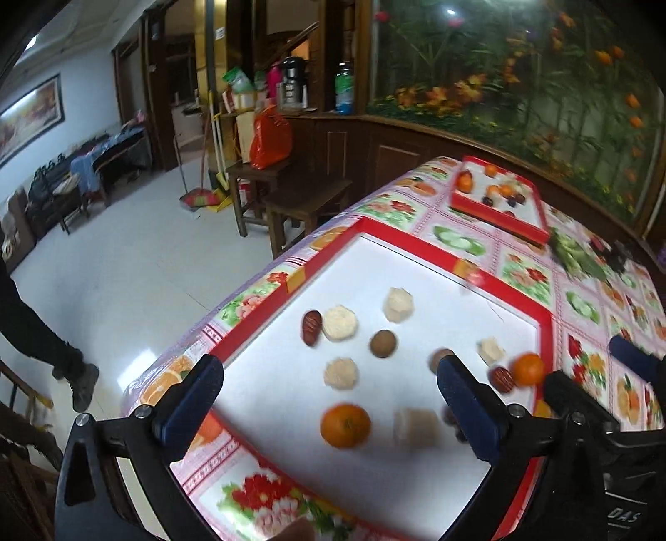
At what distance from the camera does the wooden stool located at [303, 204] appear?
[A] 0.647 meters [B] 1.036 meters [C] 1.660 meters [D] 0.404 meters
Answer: B
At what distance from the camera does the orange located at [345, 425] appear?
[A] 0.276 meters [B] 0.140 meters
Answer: B
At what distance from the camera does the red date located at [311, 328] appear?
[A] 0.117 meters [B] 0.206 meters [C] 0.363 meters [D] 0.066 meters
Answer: B
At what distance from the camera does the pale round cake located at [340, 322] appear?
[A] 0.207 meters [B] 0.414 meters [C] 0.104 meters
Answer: A
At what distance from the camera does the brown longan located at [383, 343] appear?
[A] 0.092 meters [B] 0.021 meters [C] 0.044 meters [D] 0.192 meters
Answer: D
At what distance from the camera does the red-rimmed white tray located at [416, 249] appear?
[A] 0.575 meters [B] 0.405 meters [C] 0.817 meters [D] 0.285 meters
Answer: D
